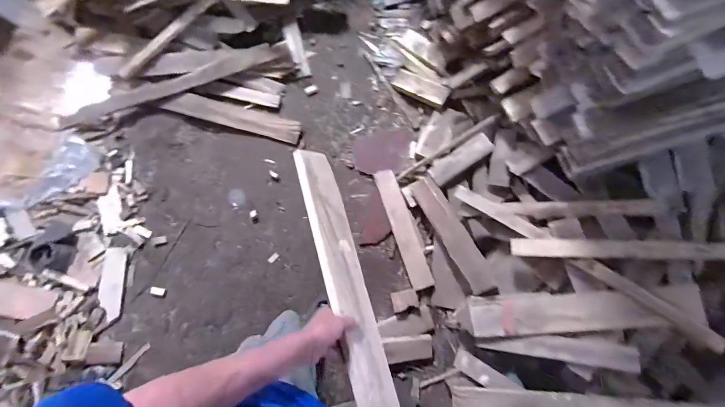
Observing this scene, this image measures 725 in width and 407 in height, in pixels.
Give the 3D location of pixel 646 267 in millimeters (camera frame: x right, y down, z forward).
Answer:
(974, 219, 1121)

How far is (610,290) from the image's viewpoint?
105.9cm

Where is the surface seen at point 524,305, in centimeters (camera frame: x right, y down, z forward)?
(54.7, 34.2, 110.2)

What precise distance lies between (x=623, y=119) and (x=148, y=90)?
1.898 m

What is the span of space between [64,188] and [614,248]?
225.0 centimetres

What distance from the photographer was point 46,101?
1557 mm

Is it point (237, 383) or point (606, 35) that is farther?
point (606, 35)

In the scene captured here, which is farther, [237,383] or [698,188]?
[698,188]

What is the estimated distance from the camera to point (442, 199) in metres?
1.343

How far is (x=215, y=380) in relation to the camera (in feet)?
1.381

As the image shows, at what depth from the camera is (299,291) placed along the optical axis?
1.416 m

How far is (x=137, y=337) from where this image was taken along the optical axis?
1.350 metres

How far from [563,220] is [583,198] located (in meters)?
0.127

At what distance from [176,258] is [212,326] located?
34.0 cm

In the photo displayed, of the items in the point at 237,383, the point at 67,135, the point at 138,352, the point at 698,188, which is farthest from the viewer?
the point at 67,135

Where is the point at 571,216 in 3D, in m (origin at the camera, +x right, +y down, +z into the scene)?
(0.732, 0.045, 1.144)

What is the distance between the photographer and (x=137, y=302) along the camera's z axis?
1.383m

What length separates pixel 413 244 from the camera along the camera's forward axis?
1.373m

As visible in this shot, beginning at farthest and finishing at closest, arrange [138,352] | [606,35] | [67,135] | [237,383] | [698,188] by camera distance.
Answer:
[67,135]
[138,352]
[698,188]
[606,35]
[237,383]

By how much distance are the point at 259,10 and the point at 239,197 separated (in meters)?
0.869

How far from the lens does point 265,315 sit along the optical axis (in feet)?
4.437

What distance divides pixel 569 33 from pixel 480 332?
999 millimetres

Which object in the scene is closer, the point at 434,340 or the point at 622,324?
the point at 622,324
